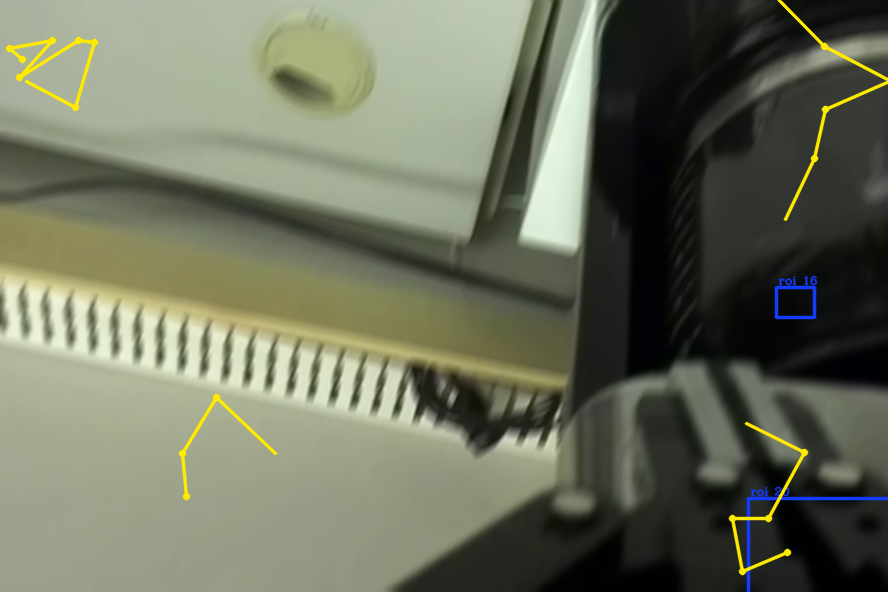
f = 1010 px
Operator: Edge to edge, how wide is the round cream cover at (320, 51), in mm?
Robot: 70 millimetres or so.
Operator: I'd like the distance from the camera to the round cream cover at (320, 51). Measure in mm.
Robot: 617 millimetres from the camera.
